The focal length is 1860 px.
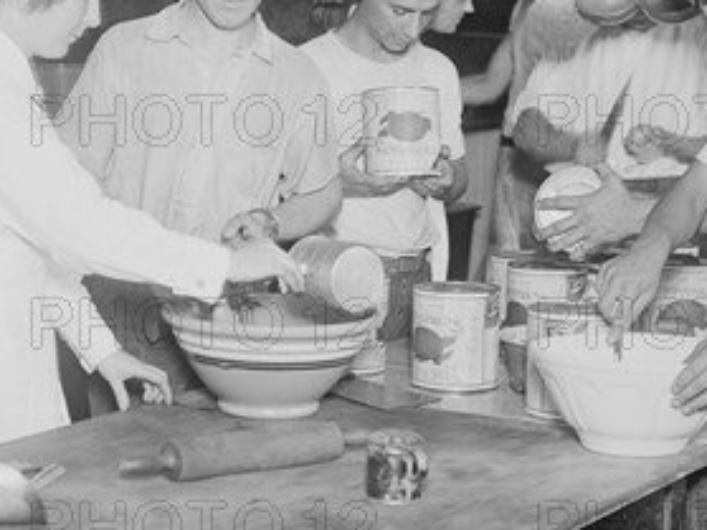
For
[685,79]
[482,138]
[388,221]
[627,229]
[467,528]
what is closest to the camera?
[467,528]

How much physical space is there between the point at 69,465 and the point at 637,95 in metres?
3.29

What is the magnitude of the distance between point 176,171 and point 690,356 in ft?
4.41

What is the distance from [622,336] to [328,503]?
2.57ft

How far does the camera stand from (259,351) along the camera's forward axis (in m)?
3.33

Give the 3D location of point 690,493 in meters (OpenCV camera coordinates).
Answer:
(0.61, 0.41, 3.41)

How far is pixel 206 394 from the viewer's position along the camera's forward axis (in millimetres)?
3638

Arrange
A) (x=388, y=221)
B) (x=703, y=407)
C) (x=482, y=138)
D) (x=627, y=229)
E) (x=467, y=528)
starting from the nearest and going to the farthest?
1. (x=467, y=528)
2. (x=703, y=407)
3. (x=627, y=229)
4. (x=388, y=221)
5. (x=482, y=138)

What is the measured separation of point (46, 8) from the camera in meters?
3.41

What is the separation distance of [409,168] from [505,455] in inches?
41.3

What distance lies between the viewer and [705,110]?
572 centimetres

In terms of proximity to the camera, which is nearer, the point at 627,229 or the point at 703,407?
the point at 703,407

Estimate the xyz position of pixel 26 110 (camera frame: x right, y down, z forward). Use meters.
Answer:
(-0.59, -0.28, 3.36)

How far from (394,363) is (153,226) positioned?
963mm

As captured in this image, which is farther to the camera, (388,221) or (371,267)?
(388,221)

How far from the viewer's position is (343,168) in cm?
443

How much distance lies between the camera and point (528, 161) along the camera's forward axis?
6.57 m

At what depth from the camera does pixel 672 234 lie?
12.8 feet

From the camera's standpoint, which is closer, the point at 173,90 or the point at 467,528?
the point at 467,528

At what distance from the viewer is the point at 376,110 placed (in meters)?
4.22

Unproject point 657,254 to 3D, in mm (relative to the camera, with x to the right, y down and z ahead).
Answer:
(616, -21, 3810)

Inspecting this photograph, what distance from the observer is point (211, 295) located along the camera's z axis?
3.33 m

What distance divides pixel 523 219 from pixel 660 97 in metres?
0.95
